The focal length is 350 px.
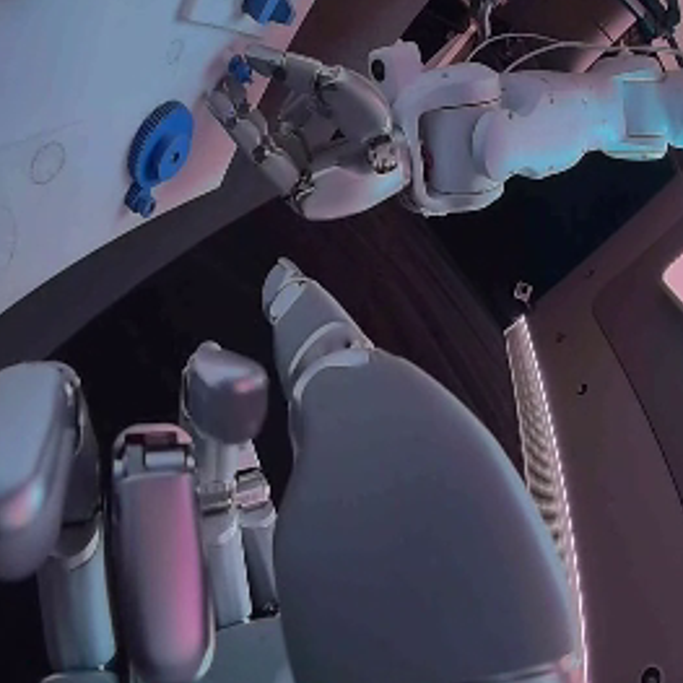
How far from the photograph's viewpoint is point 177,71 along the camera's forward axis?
0.212m

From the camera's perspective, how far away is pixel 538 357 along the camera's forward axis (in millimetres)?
2556

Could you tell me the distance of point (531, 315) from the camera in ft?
9.441

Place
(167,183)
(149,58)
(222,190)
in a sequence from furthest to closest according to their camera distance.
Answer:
(222,190)
(167,183)
(149,58)

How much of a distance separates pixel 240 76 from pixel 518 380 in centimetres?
281.8

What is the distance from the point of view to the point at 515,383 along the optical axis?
2.621m

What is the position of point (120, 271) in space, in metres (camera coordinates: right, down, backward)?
(-0.228, -0.066, -0.320)

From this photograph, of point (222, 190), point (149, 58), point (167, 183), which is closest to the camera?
point (149, 58)

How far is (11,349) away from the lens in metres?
0.204

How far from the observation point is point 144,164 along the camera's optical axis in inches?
8.96

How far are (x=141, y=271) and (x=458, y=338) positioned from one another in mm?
1899

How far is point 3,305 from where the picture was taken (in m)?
0.171

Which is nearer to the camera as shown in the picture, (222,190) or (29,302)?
(29,302)

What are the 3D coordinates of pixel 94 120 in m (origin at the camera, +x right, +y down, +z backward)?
(-0.148, -0.117, -0.170)

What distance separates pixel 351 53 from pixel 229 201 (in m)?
0.276

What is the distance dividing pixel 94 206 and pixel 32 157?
3.16 inches

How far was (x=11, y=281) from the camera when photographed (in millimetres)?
169

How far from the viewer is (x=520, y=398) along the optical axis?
2494 millimetres

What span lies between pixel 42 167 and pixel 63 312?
0.480 feet

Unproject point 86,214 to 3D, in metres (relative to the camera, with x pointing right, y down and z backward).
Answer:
(-0.187, -0.084, -0.215)

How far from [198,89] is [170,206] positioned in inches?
4.77

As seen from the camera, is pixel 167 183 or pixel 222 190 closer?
pixel 167 183
